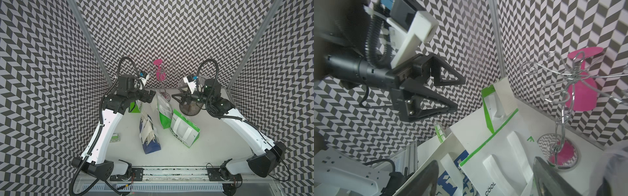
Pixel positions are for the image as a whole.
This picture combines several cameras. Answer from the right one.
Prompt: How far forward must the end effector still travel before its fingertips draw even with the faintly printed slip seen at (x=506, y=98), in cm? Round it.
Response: Approx. 37 cm.

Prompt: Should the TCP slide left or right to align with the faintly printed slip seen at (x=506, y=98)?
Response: Going by the photo, right.

